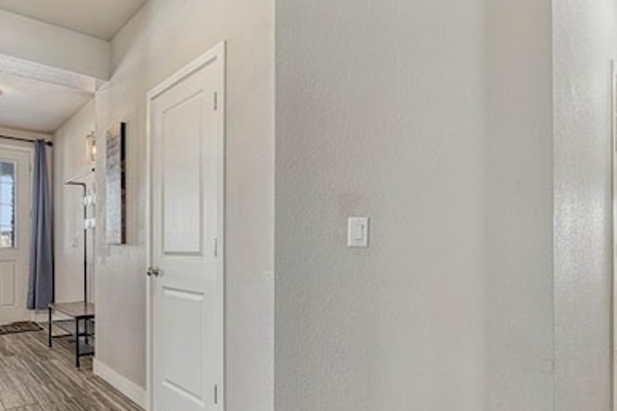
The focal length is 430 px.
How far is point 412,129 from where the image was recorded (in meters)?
1.88

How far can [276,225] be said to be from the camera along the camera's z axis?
1823 mm

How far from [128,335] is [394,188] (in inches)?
85.1

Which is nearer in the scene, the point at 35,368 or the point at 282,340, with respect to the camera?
the point at 282,340

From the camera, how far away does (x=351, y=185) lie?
186 centimetres

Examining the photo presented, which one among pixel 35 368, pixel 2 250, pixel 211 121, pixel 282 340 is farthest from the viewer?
pixel 2 250

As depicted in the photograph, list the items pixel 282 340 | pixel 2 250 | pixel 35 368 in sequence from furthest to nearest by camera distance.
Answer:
pixel 2 250 → pixel 35 368 → pixel 282 340

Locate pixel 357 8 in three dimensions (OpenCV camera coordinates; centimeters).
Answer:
(18, -80, 193)

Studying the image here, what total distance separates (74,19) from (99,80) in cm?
45

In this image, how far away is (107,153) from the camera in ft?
10.5

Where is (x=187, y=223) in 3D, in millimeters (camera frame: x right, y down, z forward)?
(-691, 106, 2350)

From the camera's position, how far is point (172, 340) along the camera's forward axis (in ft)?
7.90

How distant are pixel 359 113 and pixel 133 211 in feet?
5.85

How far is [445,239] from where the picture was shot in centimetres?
184

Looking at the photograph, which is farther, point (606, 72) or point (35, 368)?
point (35, 368)

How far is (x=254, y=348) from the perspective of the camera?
187 cm

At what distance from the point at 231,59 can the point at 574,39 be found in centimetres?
150

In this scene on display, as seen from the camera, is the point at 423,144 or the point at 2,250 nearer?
the point at 423,144

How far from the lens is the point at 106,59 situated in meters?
3.37

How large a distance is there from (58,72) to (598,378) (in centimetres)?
387

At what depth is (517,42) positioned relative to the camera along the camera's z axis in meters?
1.92

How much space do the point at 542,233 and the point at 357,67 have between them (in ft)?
3.20

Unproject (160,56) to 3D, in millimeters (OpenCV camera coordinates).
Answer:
(-955, -936, 2721)
